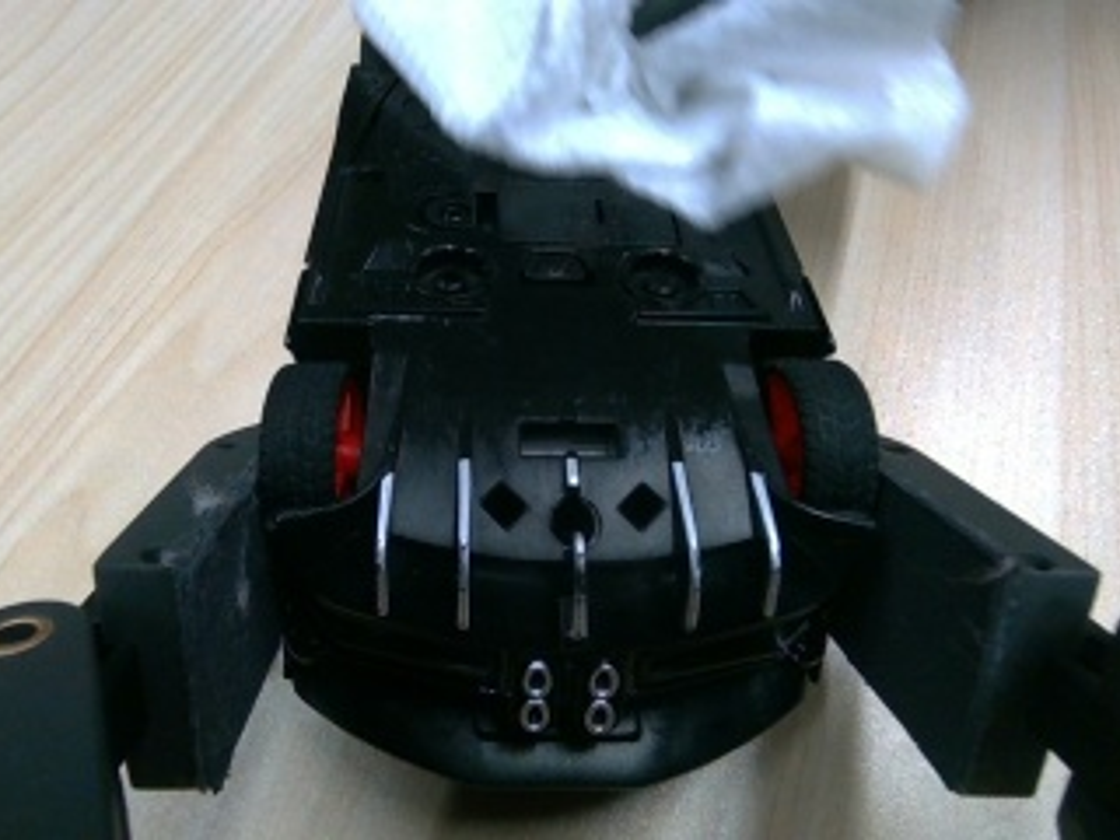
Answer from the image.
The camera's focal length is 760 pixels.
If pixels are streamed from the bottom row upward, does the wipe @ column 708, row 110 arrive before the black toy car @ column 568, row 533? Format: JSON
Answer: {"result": "no"}
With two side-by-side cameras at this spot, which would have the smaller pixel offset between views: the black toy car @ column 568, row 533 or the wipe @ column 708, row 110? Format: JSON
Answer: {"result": "the wipe"}
